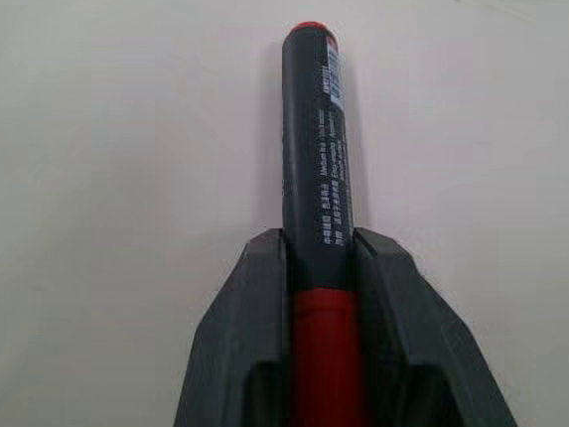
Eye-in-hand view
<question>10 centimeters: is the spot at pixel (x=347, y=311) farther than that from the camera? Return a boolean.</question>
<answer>false</answer>
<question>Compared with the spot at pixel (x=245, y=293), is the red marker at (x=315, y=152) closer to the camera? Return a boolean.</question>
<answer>false</answer>
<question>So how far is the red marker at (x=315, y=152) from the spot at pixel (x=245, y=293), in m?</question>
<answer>Approximately 0.043 meters.</answer>
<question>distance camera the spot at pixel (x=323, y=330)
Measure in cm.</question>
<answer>Looks like 7.7 centimeters.</answer>
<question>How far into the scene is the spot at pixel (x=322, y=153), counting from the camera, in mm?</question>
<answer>Depth: 96 millimeters.</answer>
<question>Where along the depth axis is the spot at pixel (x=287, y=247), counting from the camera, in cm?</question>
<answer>Maybe 8.9 centimeters.</answer>
